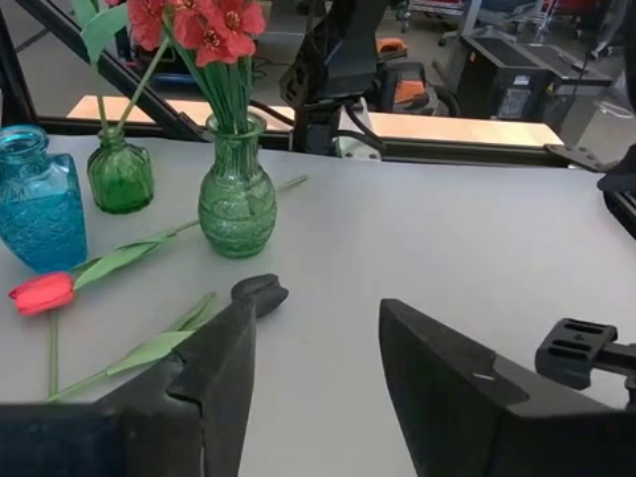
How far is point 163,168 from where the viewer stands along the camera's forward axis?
493 mm

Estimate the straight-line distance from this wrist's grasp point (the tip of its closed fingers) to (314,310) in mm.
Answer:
269

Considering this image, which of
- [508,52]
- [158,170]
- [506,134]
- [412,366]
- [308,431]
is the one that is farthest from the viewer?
[508,52]

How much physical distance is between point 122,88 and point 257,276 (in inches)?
10.79

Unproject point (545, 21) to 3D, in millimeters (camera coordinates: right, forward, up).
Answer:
(1803, 3574, 1731)

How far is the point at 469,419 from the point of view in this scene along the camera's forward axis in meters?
0.068

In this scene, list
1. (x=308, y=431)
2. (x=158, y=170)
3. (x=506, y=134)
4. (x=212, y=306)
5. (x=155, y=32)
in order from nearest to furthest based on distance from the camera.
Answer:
(x=155, y=32), (x=308, y=431), (x=212, y=306), (x=158, y=170), (x=506, y=134)

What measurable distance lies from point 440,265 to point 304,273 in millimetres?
137

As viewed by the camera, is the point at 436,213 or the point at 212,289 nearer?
the point at 212,289

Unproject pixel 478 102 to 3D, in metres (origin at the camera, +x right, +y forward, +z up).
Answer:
(0.743, 2.063, 0.632)

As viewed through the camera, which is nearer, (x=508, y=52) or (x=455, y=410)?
(x=455, y=410)

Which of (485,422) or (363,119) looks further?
(363,119)

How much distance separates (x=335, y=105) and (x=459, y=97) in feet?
6.388

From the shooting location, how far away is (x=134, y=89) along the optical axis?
0.452 metres

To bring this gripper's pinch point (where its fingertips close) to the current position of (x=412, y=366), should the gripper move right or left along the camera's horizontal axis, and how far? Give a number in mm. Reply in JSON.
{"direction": "right", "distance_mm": 18}

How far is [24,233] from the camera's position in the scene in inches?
12.61

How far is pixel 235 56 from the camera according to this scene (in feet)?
0.817

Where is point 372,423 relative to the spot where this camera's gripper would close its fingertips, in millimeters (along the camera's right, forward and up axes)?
(37, 196, -112)

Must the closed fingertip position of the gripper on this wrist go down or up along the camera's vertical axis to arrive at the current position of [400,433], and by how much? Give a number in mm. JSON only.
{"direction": "down", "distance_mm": 117}

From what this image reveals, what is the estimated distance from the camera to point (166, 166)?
49.6 cm

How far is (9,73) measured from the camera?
0.438 m

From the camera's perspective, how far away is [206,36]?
0.795ft

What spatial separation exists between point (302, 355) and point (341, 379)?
1.38 inches

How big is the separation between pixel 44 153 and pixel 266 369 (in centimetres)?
24.6

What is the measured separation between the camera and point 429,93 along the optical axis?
1782mm

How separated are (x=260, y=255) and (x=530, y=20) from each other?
4089mm

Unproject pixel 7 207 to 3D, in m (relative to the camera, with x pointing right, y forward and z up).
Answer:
(-0.238, 0.306, 0.024)
